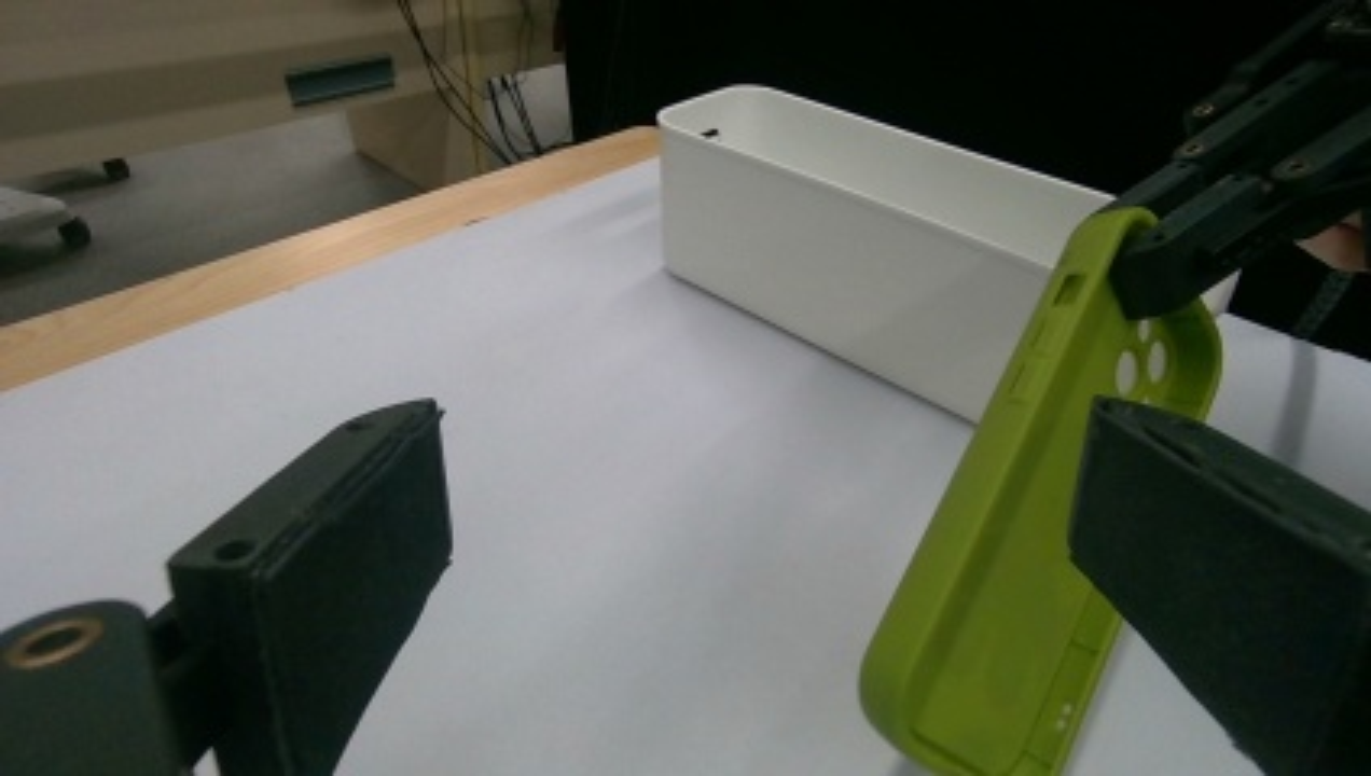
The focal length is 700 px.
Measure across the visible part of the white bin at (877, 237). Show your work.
True span ≈ 12.6 cm
Edge pixels: (799, 333), (897, 129)
Span in the image = √((897 − 799)² + (333 − 129)²) = 226 px
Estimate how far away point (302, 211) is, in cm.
171.3
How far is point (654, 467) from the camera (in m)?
0.31
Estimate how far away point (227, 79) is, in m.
1.23
